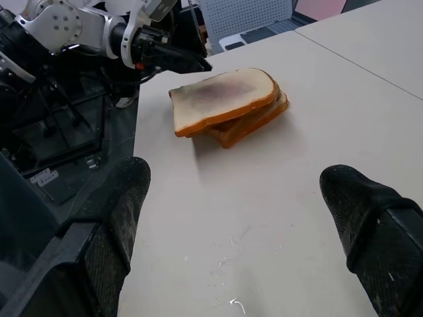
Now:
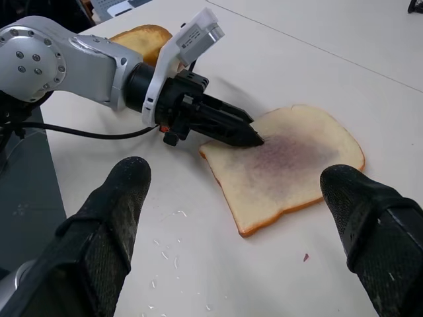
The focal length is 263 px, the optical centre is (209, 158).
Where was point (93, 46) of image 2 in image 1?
moved
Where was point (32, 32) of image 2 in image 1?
moved
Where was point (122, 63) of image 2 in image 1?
moved
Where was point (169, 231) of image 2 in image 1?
out of view
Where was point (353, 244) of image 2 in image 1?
on the gripper
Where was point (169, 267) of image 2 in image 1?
out of view
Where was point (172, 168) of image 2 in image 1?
[243, 243]
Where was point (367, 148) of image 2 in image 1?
out of view
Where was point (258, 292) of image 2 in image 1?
out of view
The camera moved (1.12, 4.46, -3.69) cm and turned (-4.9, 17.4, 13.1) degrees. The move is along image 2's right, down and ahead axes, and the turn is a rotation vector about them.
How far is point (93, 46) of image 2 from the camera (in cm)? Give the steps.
In image 1: it moved, so can't triangulate
Estimated depth ≈ 23.5 cm
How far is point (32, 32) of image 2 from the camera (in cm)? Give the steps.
In image 1: it moved, so can't triangulate
Estimated depth ≈ 21.4 cm
